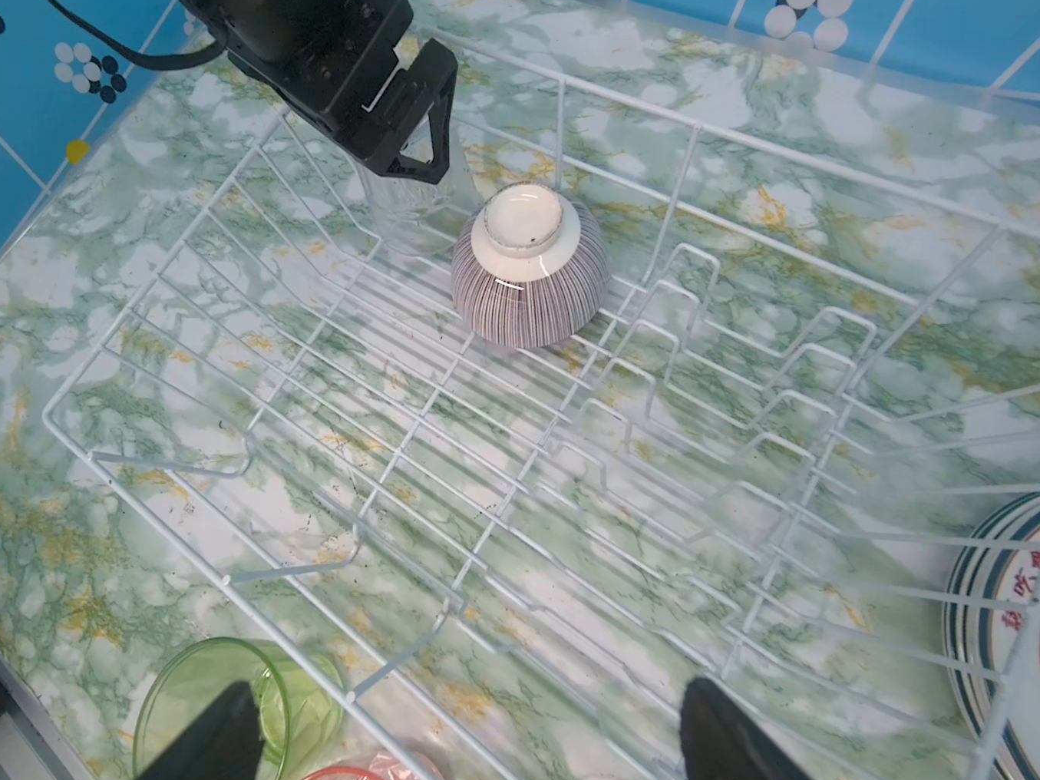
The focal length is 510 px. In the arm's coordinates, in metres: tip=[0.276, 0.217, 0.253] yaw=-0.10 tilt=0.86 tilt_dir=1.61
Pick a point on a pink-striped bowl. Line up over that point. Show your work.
Pink-striped bowl: at (527, 286)
Where the gripper would land: (525, 653)
Error right in the image: about 0.013 m
Error up in the image: about 0.197 m
Image right, in the arm's axes = (cos(yaw), sin(yaw)) = (cos(-0.10), sin(-0.10)) = (0.995, -0.100)
Image up, in the arm's axes = (-sin(yaw), cos(yaw)) = (0.100, 0.995)
Move = error right * image right + error up * image up = 0.013 * (0.995, -0.100) + 0.197 * (0.100, 0.995) = (0.033, 0.195) m
Goal = tip + move = (0.276, 0.217) + (0.033, 0.195) = (0.309, 0.412) m
Length of the move = sqrt(0.033^2 + 0.195^2) = 0.198 m
Lined up before the move (within 0.02 m)? 0.198 >= 0.02, so no
